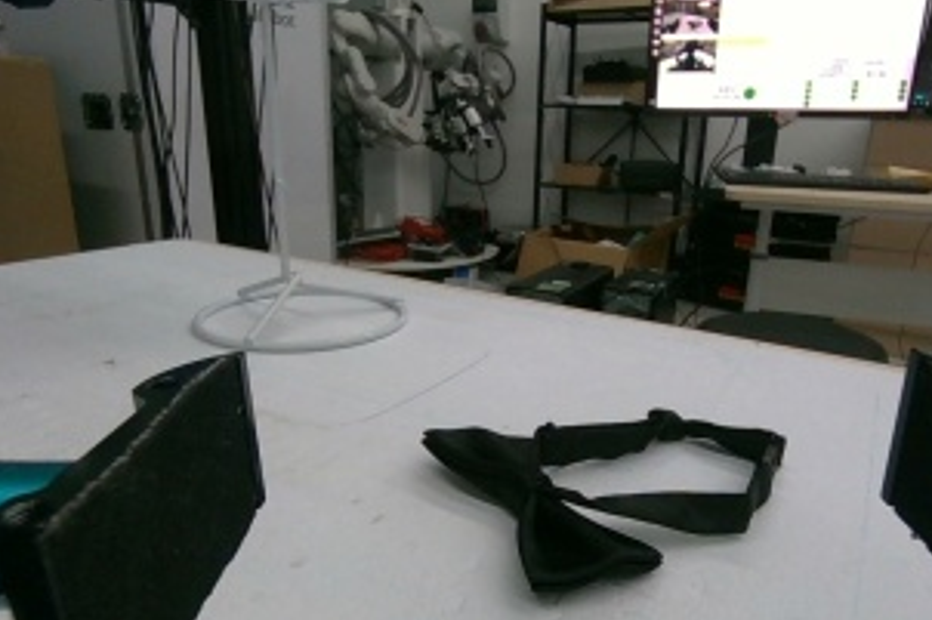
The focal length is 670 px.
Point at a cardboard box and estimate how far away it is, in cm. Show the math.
Position in the image: (634, 248)
Endpoints: (521, 255), (672, 242)
Apparent size = sqrt((672 - 521)**2 + (255 - 242)**2) = 152 px
Actual size ~ 63.2 cm
Distance = focal length * actual size / apparent size = 670 * 63.2 / 152 = 278.6 cm
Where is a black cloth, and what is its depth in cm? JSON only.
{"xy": [575, 553], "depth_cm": 20.0}
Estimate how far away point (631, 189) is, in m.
3.020
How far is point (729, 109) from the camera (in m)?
1.639
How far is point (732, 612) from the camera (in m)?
0.193
